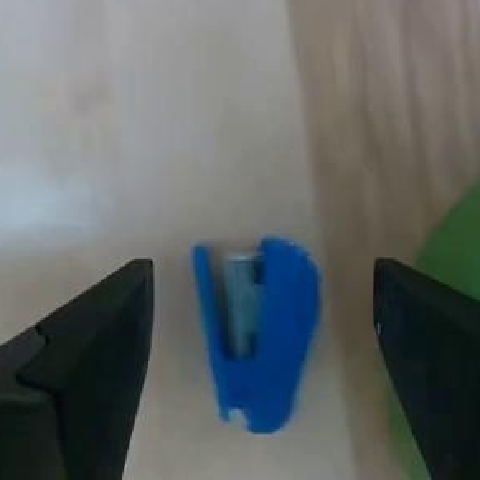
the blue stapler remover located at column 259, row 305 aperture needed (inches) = 0.9
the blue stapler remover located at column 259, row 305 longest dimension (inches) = 1.5
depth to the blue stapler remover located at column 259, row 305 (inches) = 4.4
